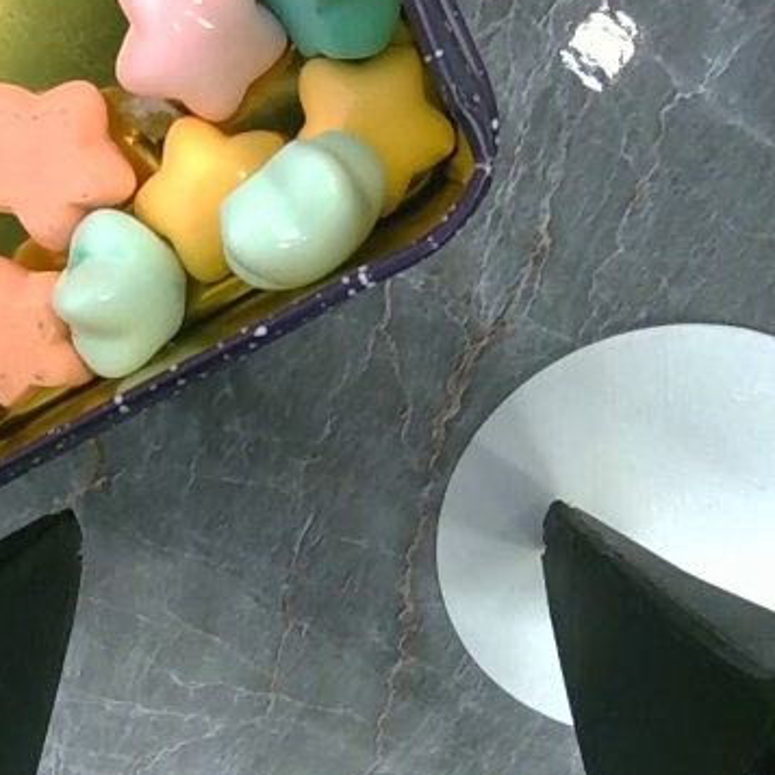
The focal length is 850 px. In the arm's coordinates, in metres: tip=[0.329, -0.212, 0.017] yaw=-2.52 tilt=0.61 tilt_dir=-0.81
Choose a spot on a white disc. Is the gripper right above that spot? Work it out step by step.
White disc: pixel (713, 443)
Where the gripper would land: (313, 519)
Offset right in the image ≈ 0.069 m
Offset up in the image ≈ 0.016 m
Image right, in the arm's axes = (cos(yaw), sin(yaw)) = (cos(-2.52), sin(-2.52)) = (-0.813, -0.582)
Image up, in the arm's axes = (-sin(yaw), cos(yaw)) = (0.582, -0.813)
Move = offset right × image right + offset up × image up = 0.069 × (-0.813, -0.582) + 0.016 × (0.582, -0.813) = (-0.047, -0.053) m
New position = tip + move = (0.329, -0.212) + (-0.047, -0.053) = (0.282, -0.265) m
Length of the move = √((-0.047)² + (-0.053)²) = 0.071 m
Lined up (within 0.02 m)? 0.071 ≥ 0.02, so no
